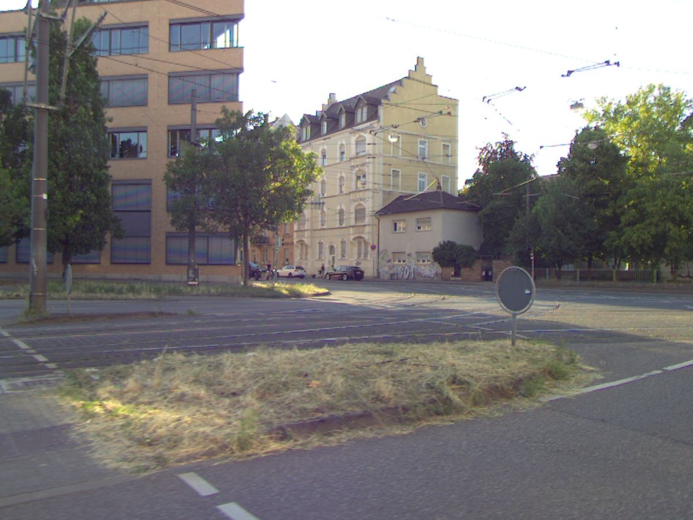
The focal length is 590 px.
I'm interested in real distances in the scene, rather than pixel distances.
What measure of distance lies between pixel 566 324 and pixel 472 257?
127ft

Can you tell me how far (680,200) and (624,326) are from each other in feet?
100

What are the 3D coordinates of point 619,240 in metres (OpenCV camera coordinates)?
(17.88, -1.24, 40.55)

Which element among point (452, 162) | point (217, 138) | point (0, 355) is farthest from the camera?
point (452, 162)

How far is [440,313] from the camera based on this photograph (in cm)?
1548

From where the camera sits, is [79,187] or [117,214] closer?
[79,187]

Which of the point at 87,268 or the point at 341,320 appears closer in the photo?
the point at 341,320

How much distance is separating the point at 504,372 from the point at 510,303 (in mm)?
2384

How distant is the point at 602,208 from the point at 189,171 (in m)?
33.6

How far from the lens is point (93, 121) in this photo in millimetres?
31760

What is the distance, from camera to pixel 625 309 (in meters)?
17.2

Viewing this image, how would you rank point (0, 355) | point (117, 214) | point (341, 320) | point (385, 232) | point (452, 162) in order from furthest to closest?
1. point (452, 162)
2. point (385, 232)
3. point (117, 214)
4. point (341, 320)
5. point (0, 355)

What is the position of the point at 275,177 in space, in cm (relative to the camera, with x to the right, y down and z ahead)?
(-372, -412, 3037)

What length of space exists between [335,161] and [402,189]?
28.0ft

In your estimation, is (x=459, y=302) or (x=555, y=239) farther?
(x=555, y=239)

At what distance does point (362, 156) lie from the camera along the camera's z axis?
205 ft

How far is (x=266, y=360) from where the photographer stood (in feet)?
22.4

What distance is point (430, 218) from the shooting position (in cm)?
5525

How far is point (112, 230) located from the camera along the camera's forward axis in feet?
114

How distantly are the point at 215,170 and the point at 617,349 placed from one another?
2122cm

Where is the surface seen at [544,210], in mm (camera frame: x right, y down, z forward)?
(14135, -3426, 43850)

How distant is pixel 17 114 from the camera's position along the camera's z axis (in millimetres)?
34064

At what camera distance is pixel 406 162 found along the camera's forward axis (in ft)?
210
